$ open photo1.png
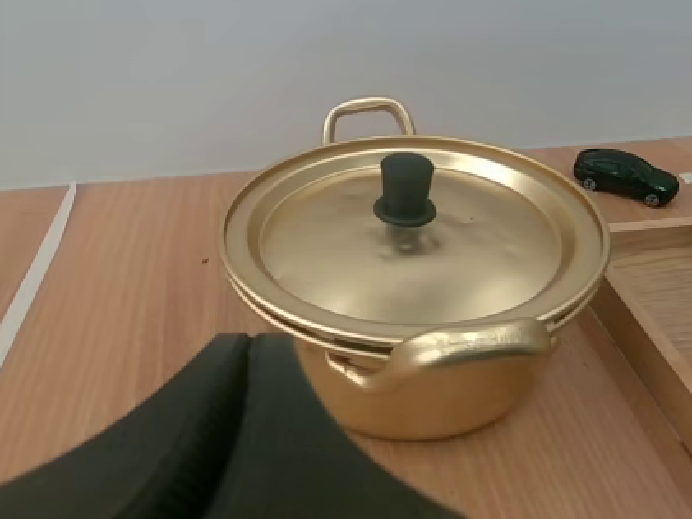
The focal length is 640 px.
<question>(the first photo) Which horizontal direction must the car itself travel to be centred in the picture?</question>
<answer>left</answer>
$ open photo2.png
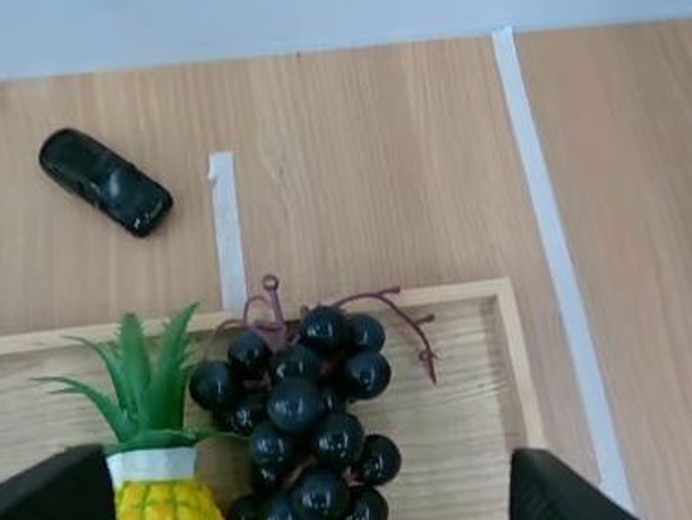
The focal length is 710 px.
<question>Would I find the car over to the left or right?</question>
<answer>left</answer>
